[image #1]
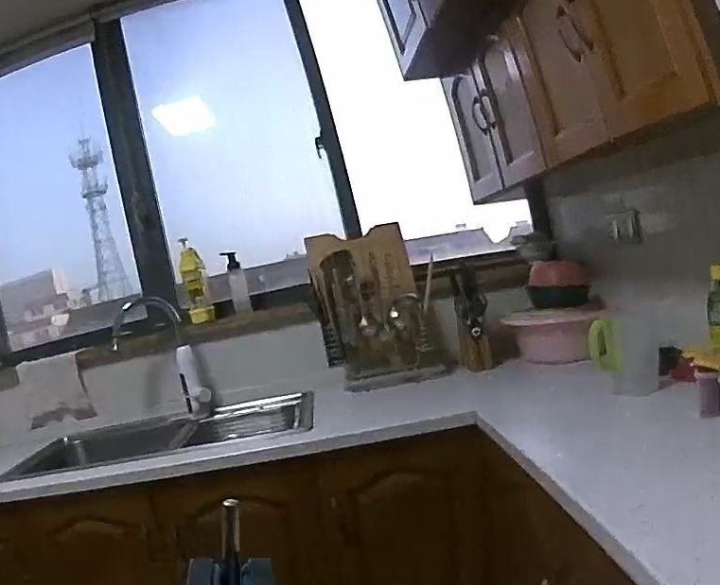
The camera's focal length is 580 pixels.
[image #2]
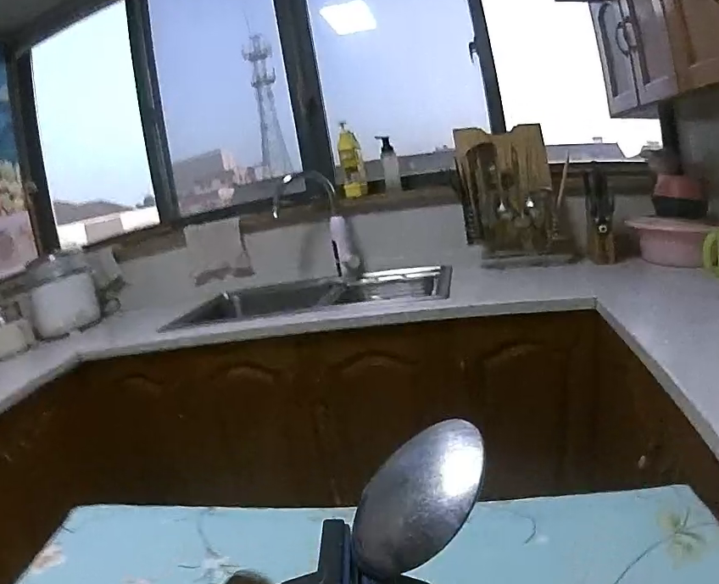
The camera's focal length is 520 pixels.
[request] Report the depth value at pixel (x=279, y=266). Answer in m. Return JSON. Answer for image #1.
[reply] {"result_m": 1.85}
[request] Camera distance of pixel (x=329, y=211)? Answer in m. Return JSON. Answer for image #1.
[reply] {"result_m": 1.91}
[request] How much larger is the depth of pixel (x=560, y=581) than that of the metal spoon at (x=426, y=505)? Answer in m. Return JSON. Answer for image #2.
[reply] {"result_m": 0.29}
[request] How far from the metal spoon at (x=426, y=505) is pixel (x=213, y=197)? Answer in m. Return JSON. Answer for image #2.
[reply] {"result_m": 2.04}
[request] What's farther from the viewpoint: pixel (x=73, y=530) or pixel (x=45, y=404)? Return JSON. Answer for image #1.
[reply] {"result": "pixel (x=45, y=404)"}
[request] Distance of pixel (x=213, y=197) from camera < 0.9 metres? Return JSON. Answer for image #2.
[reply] {"result": false}
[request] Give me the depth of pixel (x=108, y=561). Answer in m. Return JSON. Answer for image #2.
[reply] {"result_m": 0.49}
